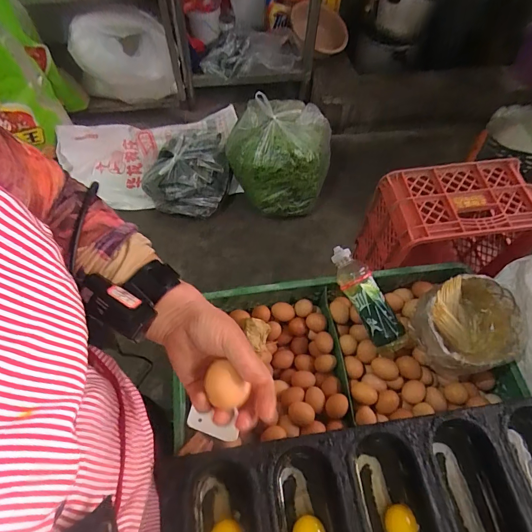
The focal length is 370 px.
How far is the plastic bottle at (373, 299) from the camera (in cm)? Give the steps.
Opposite edges: (335, 247), (397, 350)
Physical size ≈ 24.5 cm
Size in pixels = sqrt((397 - 335)^2 + (350 - 247)^2) = 120 px
Depth = focal length * physical size / size in pixels = 370 * 24.5 / 120 = 75.5 cm
